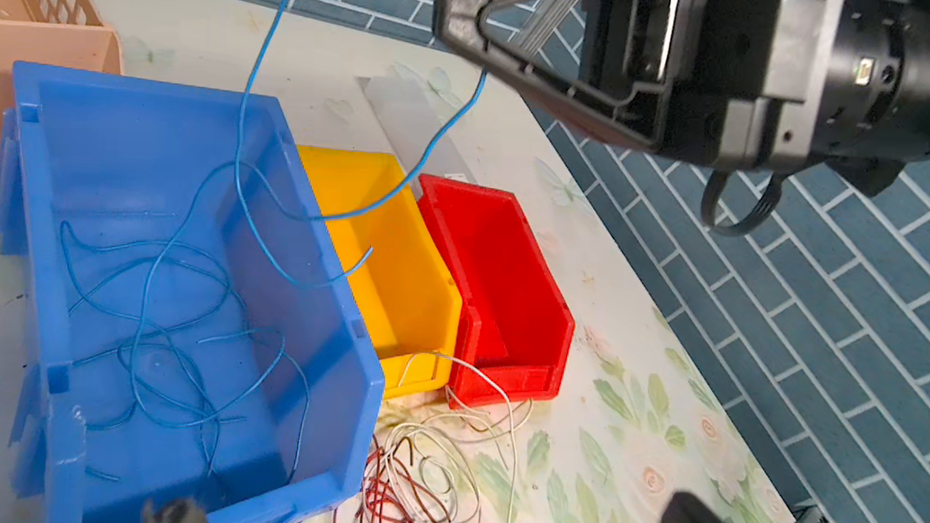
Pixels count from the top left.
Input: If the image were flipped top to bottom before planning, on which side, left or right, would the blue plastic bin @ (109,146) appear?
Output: left
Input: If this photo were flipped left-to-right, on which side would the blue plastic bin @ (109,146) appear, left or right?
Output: right
